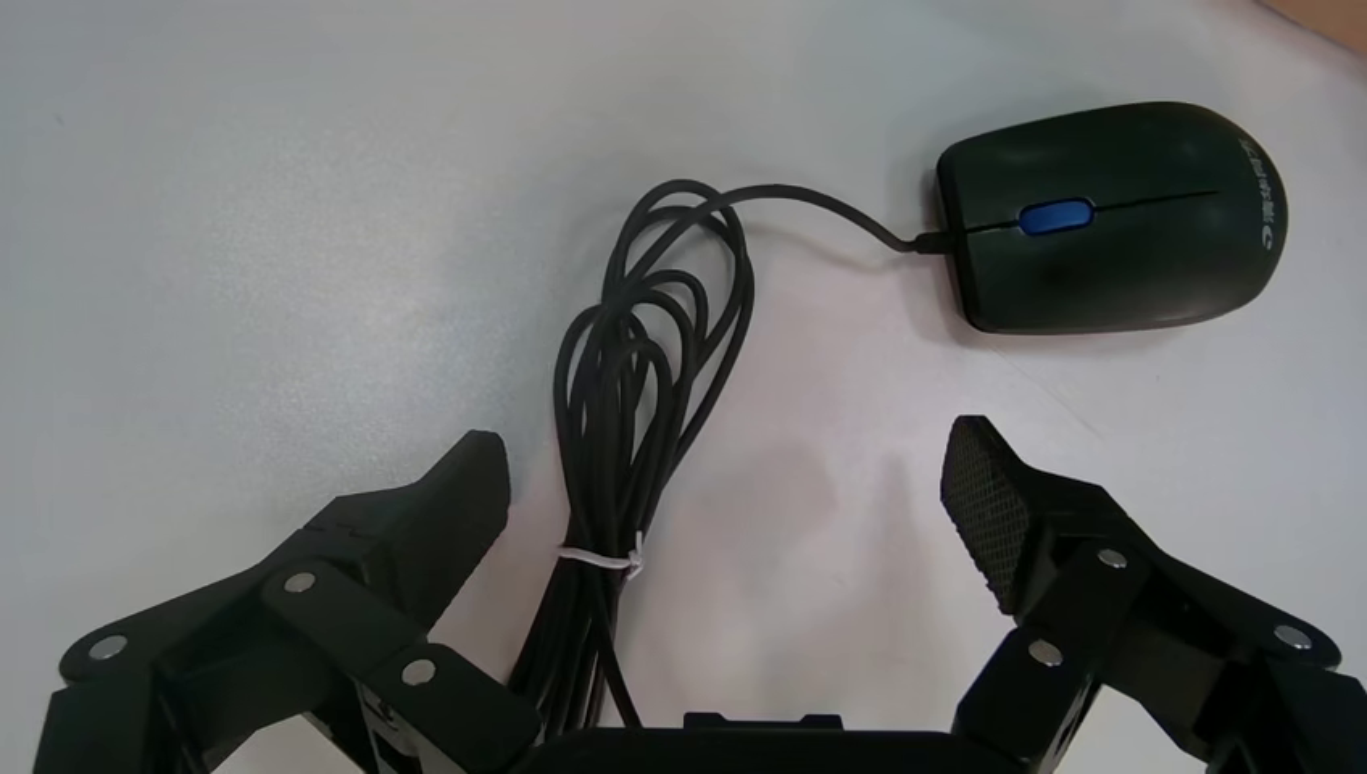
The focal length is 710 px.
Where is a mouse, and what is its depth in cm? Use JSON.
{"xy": [1113, 205], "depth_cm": 18.0}
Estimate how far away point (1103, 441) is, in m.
0.197
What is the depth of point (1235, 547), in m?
0.201
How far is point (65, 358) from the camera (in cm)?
14.9
